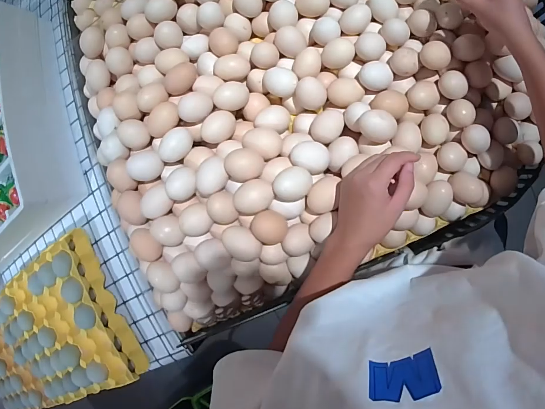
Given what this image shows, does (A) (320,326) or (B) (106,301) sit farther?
(B) (106,301)

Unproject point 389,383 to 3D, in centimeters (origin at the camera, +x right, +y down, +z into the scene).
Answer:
(8.0, 13.0, 22.8)

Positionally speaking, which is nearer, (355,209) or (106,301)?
(355,209)

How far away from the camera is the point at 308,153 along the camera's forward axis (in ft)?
1.53

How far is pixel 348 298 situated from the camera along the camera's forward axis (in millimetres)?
340

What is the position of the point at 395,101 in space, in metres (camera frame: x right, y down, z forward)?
(0.161, -0.142, 0.455)

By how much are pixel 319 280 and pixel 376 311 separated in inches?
3.90

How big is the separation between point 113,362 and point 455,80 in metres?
0.69

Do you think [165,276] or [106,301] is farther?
[106,301]

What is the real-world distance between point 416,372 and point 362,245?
6.96 inches

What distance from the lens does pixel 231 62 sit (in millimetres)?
508

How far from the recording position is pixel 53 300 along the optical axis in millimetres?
573

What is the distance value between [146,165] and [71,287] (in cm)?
27.3

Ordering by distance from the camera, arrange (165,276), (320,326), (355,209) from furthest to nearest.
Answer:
(165,276) → (355,209) → (320,326)

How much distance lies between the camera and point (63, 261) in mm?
546

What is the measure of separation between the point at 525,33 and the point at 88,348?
803mm

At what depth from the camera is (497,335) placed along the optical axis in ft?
0.66

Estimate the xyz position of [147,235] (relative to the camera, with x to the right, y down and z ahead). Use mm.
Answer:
(-177, 40, 483)

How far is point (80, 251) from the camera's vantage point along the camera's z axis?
60.9 centimetres

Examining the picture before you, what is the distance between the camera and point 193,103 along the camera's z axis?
47.5 cm

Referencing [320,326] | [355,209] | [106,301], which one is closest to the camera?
[320,326]

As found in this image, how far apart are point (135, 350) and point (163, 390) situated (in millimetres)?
1316

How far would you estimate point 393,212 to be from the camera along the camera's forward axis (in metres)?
0.38
